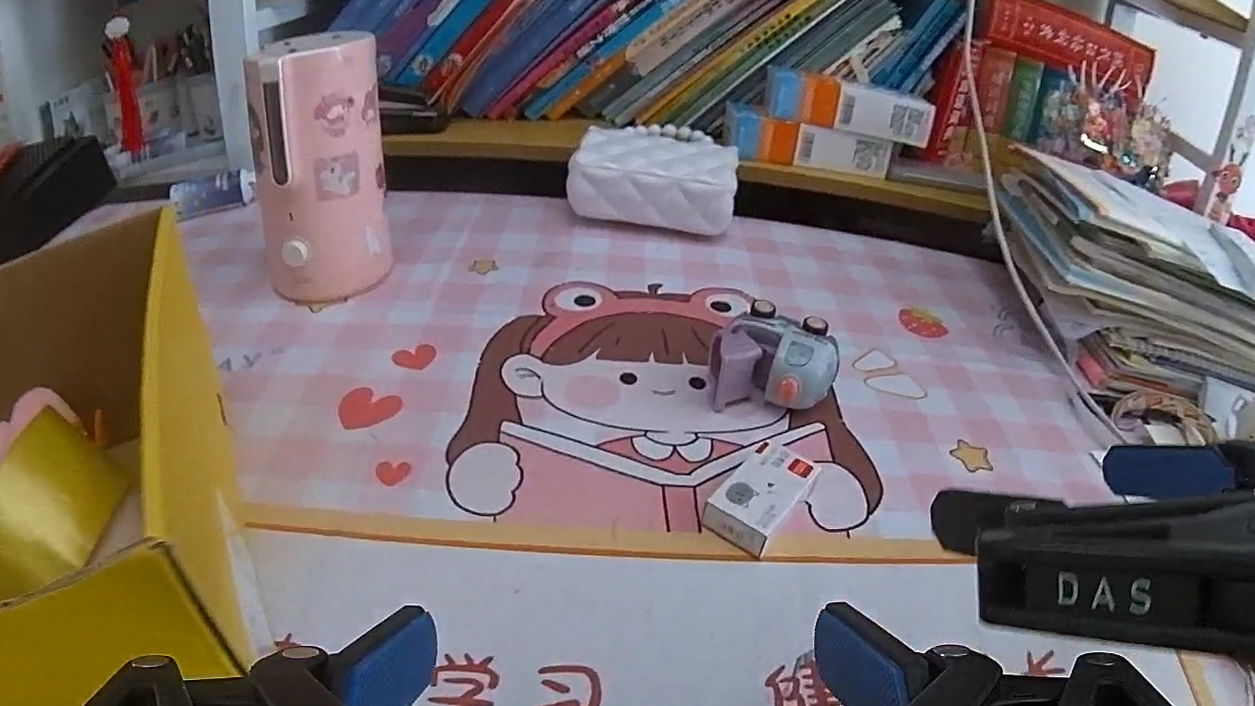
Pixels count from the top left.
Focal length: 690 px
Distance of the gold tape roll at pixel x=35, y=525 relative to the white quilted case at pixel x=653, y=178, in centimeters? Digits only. 43
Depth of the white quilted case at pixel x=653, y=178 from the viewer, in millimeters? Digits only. 468
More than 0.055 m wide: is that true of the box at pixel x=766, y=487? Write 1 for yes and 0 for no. 0
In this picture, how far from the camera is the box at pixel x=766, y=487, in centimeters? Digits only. 29
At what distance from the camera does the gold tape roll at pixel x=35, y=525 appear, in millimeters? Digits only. 152
